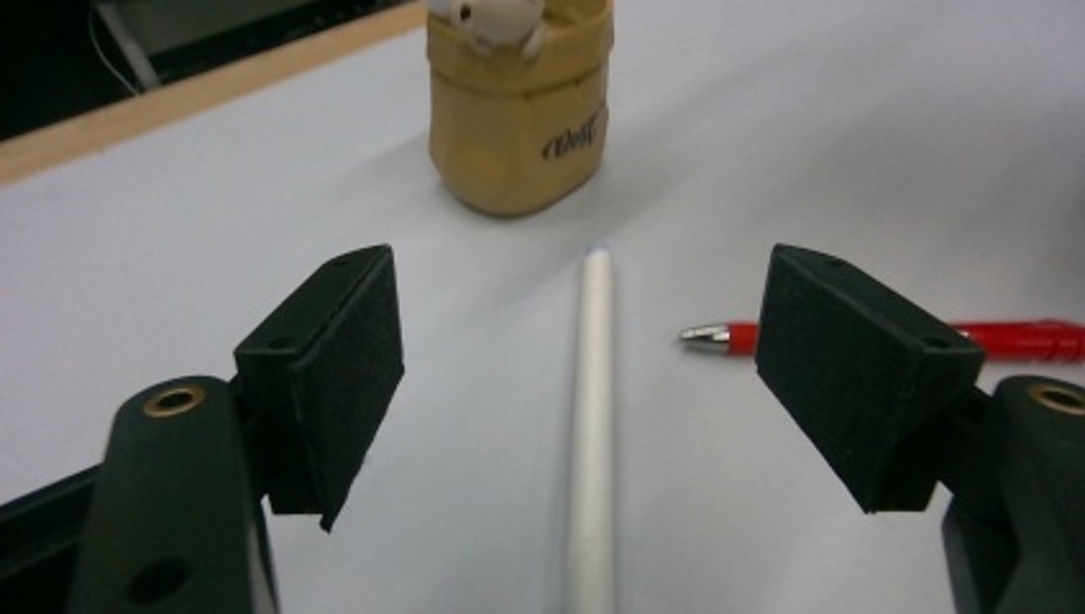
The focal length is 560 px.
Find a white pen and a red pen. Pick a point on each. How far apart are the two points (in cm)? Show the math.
White pen: pixel (592, 420), depth ≈ 18.1 cm
Red pen: pixel (1024, 338), depth ≈ 18.8 cm
Offset across the image ≈ 15.0 cm
Depth offset = 18.8 − 18.1 = 0.7 cm
Distance = √(offset across the image² + depth offset²) = √(15.0² + 0.7²) = 15.0 cm
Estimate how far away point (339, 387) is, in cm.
8.1
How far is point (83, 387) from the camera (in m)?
0.202
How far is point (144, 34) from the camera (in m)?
1.370
